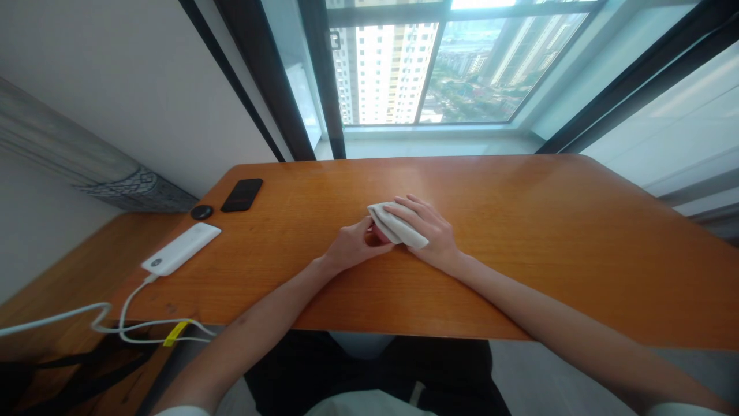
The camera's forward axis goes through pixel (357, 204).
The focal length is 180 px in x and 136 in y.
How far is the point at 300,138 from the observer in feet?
2.253

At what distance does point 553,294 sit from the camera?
30.1cm

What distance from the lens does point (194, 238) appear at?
414mm

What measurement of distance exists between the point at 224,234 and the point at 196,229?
6.3 centimetres

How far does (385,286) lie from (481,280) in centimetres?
15.7

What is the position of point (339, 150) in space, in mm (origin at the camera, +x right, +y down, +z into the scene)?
(-75, -302, 746)

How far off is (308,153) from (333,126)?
181 millimetres

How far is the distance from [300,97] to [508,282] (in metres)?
2.122

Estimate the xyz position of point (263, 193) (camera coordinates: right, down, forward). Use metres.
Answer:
(-0.294, -0.050, 0.553)

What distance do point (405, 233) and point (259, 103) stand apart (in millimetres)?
617

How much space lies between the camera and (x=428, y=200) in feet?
1.532

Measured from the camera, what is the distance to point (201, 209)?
0.499 meters

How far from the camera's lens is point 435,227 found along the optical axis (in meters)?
0.278

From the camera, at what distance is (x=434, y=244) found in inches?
10.91

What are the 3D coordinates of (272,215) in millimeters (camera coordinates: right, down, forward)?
(-232, 34, 485)

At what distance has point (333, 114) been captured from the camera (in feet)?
2.022

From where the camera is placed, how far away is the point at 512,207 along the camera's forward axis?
1.425 feet

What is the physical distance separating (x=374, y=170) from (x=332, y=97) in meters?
0.335
